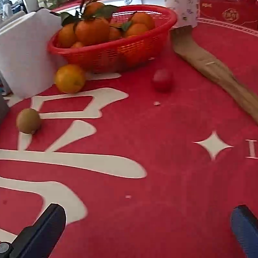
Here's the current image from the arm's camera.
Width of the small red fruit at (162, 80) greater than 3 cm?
No.
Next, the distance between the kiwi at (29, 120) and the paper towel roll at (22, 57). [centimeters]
8.8 cm.
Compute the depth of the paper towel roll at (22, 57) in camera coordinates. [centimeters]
18.5 cm.
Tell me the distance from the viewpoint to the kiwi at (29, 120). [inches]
6.7 in.
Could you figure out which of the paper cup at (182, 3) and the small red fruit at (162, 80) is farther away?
The paper cup.
